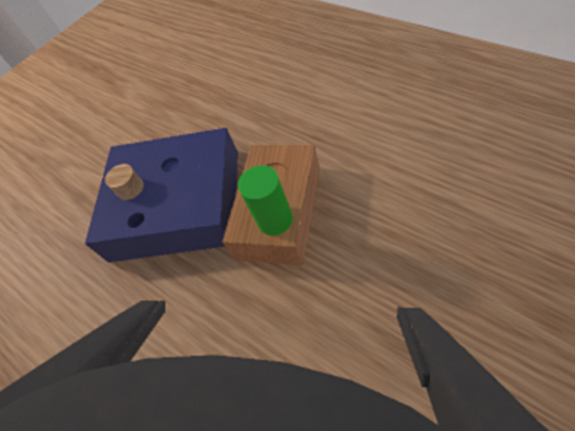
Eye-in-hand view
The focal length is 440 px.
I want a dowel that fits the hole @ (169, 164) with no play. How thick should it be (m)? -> 0.019 m
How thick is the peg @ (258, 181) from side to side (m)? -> 0.033 m
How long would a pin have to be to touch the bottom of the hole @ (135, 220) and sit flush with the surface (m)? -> 0.014 m
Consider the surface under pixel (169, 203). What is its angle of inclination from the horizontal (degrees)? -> 0 deg
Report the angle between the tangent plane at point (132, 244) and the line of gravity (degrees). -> 1 deg
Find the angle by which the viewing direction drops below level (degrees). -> 56 deg
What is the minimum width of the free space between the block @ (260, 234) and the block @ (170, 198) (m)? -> 0.005 m
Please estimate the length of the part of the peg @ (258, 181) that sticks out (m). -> 0.059 m
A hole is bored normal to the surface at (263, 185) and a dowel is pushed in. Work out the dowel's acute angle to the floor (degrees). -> 90 deg
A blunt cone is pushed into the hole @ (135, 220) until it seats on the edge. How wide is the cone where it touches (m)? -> 0.017 m
